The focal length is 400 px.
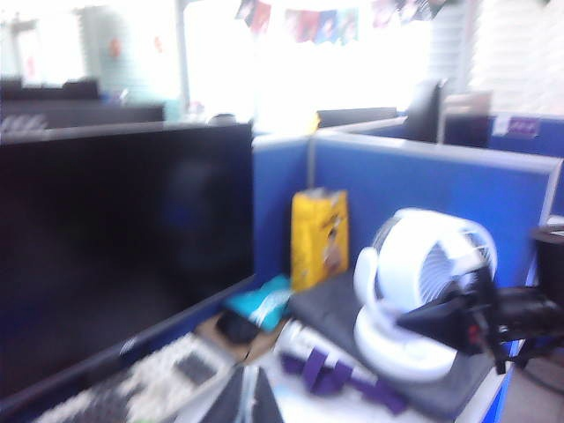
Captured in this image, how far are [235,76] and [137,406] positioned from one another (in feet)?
8.692

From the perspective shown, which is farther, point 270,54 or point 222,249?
point 270,54

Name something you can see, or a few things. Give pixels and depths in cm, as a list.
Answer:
- white fan (423, 291): 69.4 cm

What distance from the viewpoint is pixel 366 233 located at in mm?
1093

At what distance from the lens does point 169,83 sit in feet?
9.727

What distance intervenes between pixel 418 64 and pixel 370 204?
1705 millimetres

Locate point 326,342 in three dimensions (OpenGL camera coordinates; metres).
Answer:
(0.079, -0.277, -0.856)

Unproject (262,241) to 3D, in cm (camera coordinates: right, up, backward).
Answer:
(-7.4, -7.8, -106.7)

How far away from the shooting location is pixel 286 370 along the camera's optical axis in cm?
85.4

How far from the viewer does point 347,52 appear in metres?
2.679

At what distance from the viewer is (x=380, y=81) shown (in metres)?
2.598

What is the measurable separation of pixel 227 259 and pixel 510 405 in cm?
145.9

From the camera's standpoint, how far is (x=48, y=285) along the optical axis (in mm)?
545

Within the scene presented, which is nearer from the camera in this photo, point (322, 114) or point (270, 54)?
point (322, 114)

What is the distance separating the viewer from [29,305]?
0.532m

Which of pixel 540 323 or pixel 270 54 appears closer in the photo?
pixel 540 323

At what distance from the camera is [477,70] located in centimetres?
211.2

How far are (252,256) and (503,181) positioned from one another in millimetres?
548
